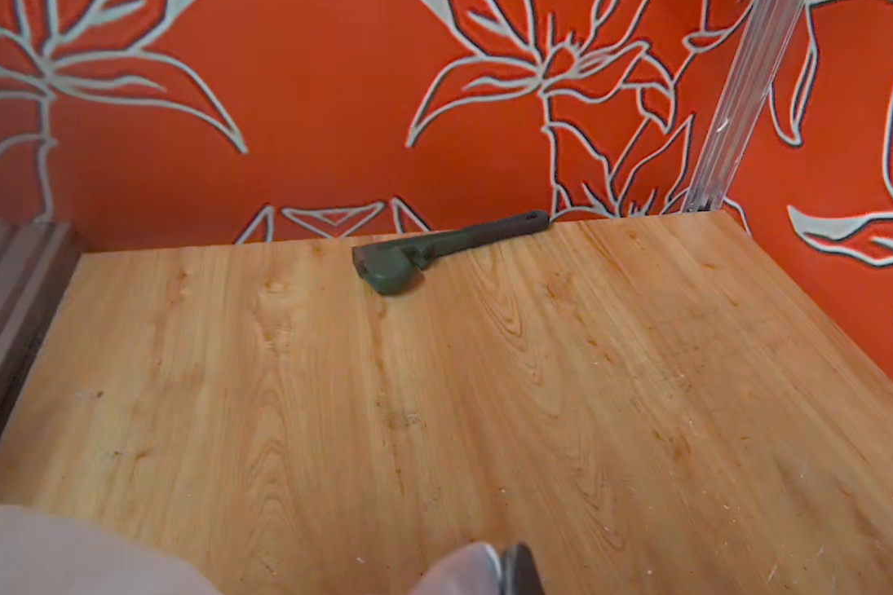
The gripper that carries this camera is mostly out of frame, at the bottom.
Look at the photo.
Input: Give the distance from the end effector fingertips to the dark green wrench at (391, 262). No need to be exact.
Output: 45 cm
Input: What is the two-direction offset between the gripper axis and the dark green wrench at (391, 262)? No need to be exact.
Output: left 11 cm, down 14 cm
